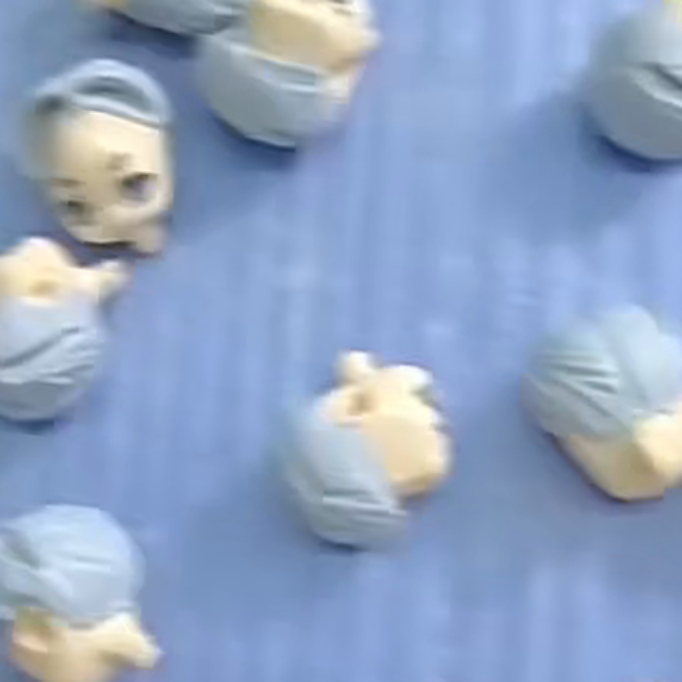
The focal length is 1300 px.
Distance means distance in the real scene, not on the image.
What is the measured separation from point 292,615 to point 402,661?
1.9 centimetres

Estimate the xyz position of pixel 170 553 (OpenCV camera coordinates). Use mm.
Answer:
(-28, 35, 210)

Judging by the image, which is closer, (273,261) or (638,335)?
(638,335)

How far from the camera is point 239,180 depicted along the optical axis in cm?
22.1

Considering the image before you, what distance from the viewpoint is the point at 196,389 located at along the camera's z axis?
215mm

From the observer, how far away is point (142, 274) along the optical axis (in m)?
0.22

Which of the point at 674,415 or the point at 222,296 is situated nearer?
the point at 674,415

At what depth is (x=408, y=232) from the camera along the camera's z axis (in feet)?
0.71

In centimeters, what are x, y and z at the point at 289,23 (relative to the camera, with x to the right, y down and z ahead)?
(-0.8, -4.8, 20.3)

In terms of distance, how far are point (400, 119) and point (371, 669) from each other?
0.296 ft

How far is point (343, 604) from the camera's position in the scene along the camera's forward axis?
0.678 ft

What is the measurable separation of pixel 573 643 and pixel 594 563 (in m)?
0.01

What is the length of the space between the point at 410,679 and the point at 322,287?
6.6 cm

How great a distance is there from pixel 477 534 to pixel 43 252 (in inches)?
3.25

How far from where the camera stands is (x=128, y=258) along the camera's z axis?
0.22 metres

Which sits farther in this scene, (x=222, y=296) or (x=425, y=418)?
(x=222, y=296)

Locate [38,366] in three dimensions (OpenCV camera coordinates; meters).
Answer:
(-0.046, 0.004, 0.199)

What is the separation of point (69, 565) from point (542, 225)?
0.09m

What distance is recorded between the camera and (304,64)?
0.20 m

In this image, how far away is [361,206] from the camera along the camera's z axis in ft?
0.71

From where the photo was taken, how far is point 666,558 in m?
0.20
